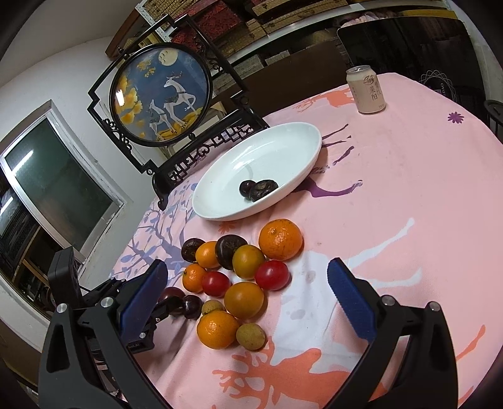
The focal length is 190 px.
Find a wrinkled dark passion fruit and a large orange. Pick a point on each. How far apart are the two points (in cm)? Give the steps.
Wrinkled dark passion fruit: at (228, 243), depth ≈ 21.6 cm
Large orange: at (280, 239), depth ≈ 18.4 cm
Gap in the image plane ≈ 5.5 cm
Depth gap = 21.6 - 18.4 = 3.2 cm
Total distance = √(gap in the image plane² + depth gap²) = √(5.5² + 3.2²) = 6.4 cm
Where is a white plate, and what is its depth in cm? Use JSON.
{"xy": [282, 154], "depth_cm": 35.0}
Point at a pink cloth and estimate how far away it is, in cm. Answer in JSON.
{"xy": [400, 195], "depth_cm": 15.8}
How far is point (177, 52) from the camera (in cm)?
36.6
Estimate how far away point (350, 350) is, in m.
0.099
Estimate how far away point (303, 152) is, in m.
0.310
